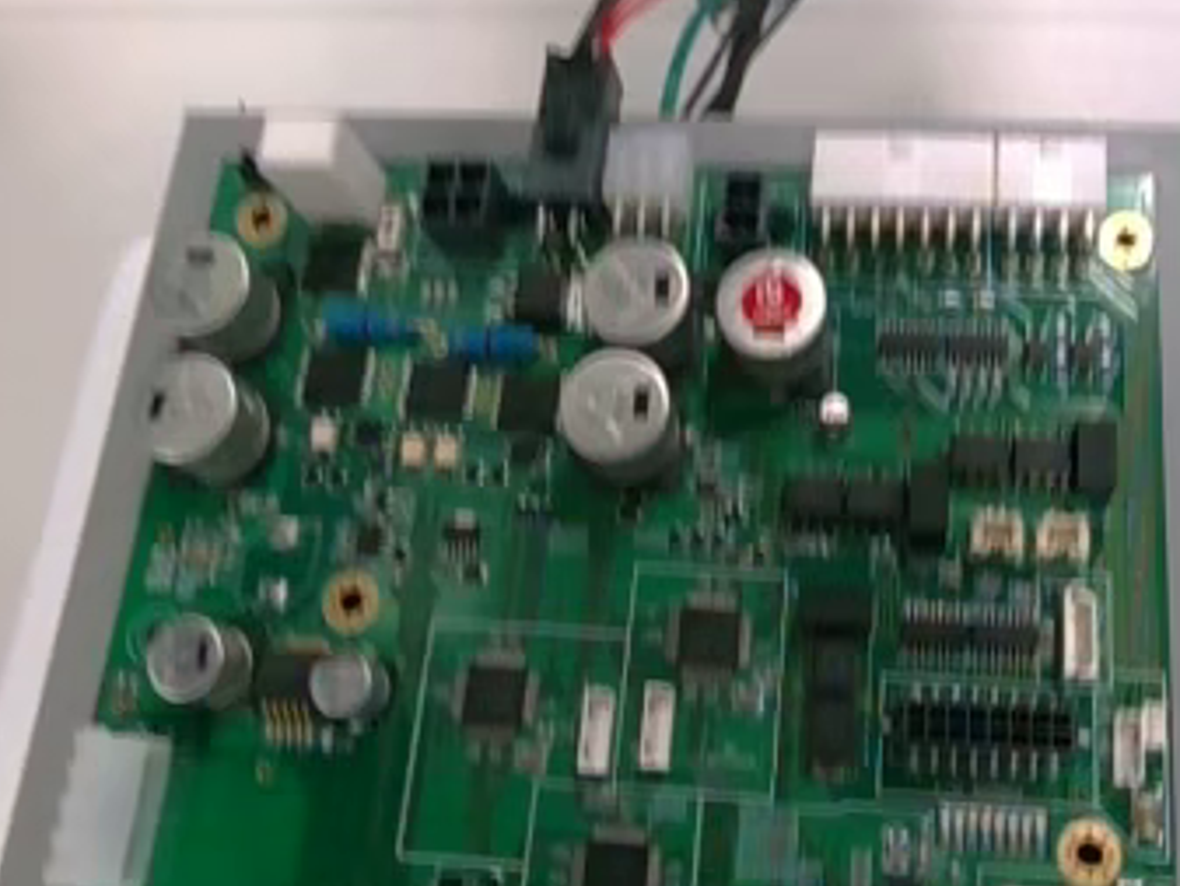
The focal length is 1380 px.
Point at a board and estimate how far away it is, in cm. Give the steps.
Pixel: (894, 681)
Edges: (135, 540), (1167, 626)
Size in the image = √((1167 - 135)² + (626 - 540)²) = 1036 px
True size ≈ 17.3 cm
Depth = focal length × true size / size in the image = 1380 × 17.3 / 1036 = 23.0 cm
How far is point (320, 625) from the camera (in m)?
0.228
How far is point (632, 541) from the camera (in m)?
0.228
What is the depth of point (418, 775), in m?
0.218
